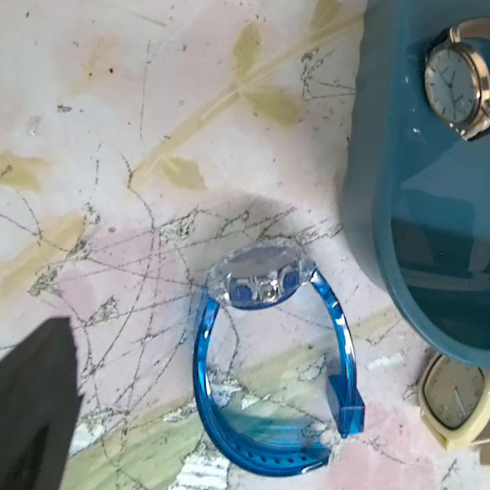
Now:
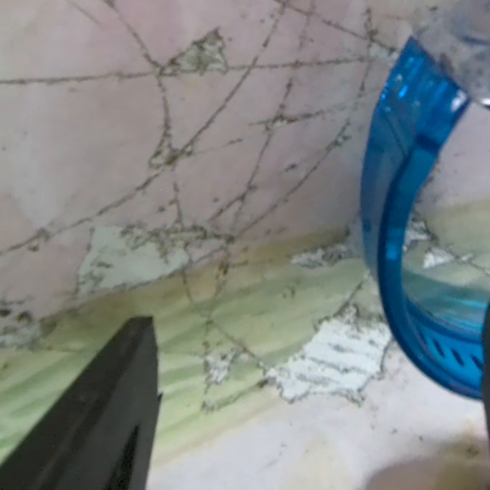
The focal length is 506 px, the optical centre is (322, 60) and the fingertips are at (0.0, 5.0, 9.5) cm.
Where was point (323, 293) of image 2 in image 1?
[184, 437]
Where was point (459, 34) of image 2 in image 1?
[220, 274]
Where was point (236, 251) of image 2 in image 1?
[131, 419]
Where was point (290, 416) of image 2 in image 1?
out of view
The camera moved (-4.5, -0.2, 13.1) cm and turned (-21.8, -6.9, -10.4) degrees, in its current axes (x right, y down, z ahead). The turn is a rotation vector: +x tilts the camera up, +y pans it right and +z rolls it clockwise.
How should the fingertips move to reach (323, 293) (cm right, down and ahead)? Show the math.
Match in image 1: (184, 437)
Lens distortion: small, but non-square pixels can throw off triangulation
Depth ~ 11.1 cm
Right of the camera ~ 0.0 cm
Down from the camera ~ 4.8 cm
From the fingertips = (right, down, depth) - fingertips = (0.0, 4.8, 11.1) - (0.0, 5.0, 9.5) = (0.0, -0.2, 1.6) cm
Would closing now pinch that exact spot? no
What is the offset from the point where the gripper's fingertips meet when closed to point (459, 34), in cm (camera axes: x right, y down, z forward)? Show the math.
Match in image 1: (220, 274)
Lens distortion: small
With the camera's turn undone = (220, 274) rotated by (21.8, 6.9, 10.4) degrees = (271, 55)
Disparity in x = 271 - 459 = -188 px
Pixels from centre = 271 - 322 = -51 px
Depth = (focal length * move right - pixels from centre * move ahead) / disparity = (506 * (-4.5) - (-51) * 13.1) / (-188) = (-2277 - (-668.1)) / (-188) = -1608.9 / (-188) = 8.6 cm
Right of the camera = (x - centre x) * depth / focal length = (459 - 322) * 8.6 / 506 = 2.3 cm
Down from the camera = (y - centre y) * depth / focal length = (34 - 60) * 8.6 / 506 = -0.4 cm
From the fingertips = (right, down, depth) - fingertips = (2.3, -0.4, 8.6) - (0.0, 5.0, 9.5) = (2.3, -5.4, -0.9) cm
Would closing now pinch that exact spot? no
